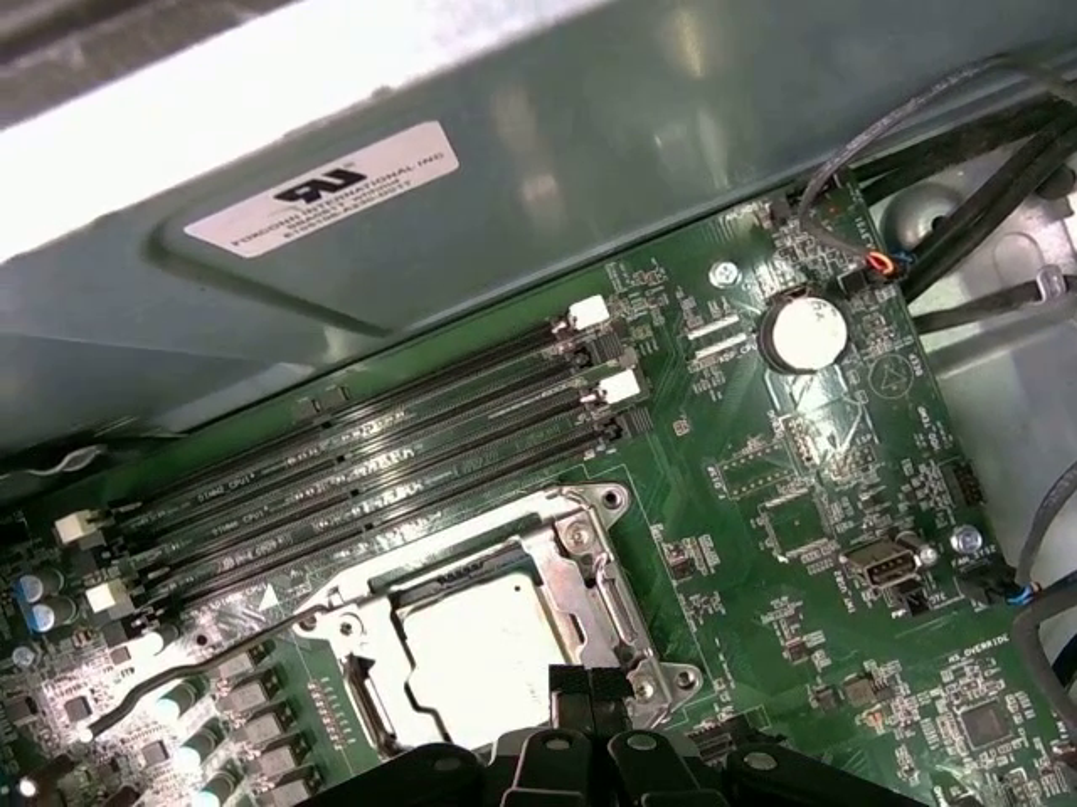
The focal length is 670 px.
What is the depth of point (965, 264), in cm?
20.0
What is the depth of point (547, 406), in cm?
18.4
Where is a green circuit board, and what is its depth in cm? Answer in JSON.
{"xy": [768, 478], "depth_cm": 18.7}
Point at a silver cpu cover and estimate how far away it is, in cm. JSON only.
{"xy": [446, 629], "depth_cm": 18.3}
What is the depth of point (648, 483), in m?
0.19
